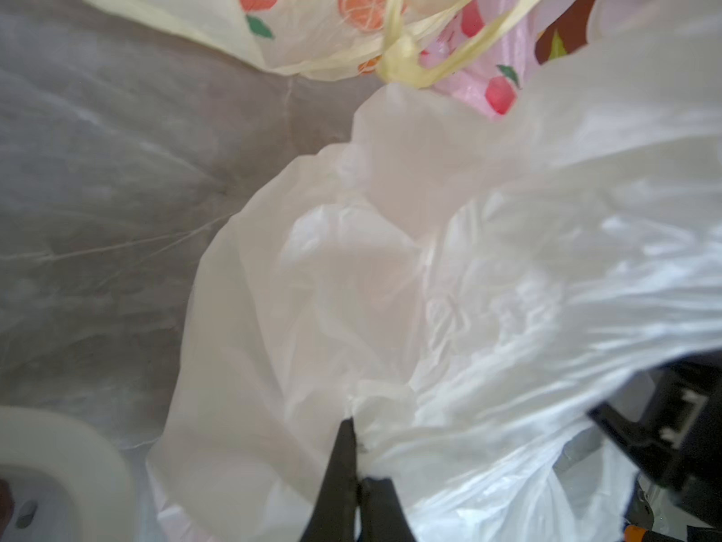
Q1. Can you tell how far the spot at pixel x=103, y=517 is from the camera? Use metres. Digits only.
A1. 0.091

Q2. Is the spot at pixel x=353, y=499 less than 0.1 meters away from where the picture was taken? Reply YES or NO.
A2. YES

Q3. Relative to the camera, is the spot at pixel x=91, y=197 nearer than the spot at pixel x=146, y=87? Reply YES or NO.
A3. YES

